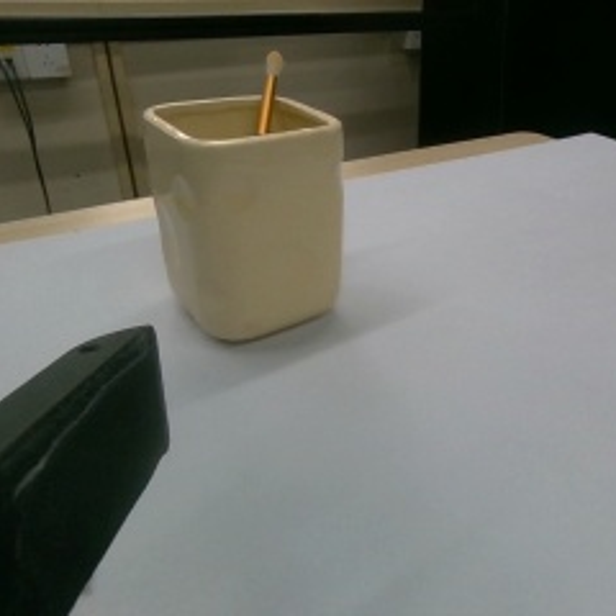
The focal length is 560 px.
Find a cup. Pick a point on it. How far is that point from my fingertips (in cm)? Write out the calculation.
Where the fingertips would meet: pixel (423, 344), depth: about 11.4 cm
Cup: pixel (247, 191), depth: about 25.3 cm
Ahead = object depth - fingertip depth = 25.3 - 11.4 = 13.9 cm
Right of the fingertips: about -6.8 cm
Down from the fingertips: about -6.1 cm
Straight-line distance = sqrt(ahead^2 + right^2 + down^2) = sqrt(13.9^2 + (-6.8)^2 + (-6.1)^2) = 16.6 cm
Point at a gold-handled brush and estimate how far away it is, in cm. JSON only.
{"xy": [273, 60], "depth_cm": 31.4}
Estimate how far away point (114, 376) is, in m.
0.072
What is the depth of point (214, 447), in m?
0.240
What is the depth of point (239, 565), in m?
0.194
